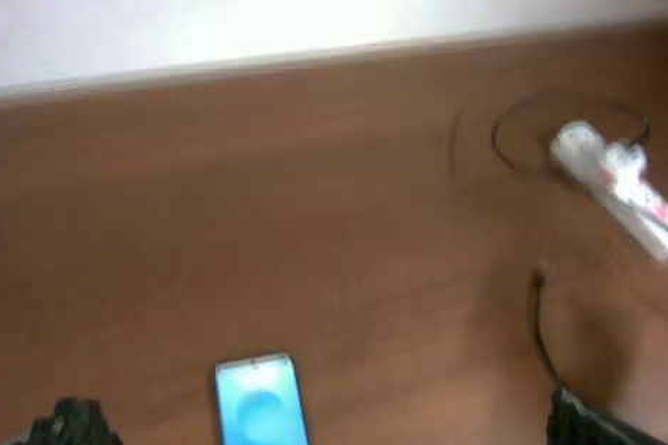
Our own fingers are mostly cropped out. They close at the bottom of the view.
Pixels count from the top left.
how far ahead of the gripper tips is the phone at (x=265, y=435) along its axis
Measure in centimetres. 23.5 cm.
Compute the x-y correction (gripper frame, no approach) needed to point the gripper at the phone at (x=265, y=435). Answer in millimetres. Move 59 mm to the left and 254 mm down.
